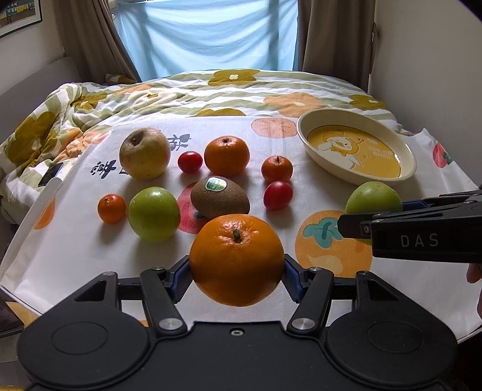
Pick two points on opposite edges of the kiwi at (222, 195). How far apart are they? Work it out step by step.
Physical span ≈ 5.7 cm
Endpoints: (191, 201), (245, 192)
Span in the image = √((245 − 191)² + (201 − 192)²) = 55 px
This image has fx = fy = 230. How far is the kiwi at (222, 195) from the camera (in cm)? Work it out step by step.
Depth = focal length × physical span / span in the image = 230 × 5.7 / 55 = 23.8 cm
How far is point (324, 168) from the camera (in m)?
0.28
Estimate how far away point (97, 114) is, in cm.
90.4
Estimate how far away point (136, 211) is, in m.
0.20
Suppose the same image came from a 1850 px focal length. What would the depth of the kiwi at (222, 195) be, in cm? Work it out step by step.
Depth = focal length × physical span / span in the image = 1850 × 5.7 / 55 = 191.7 cm
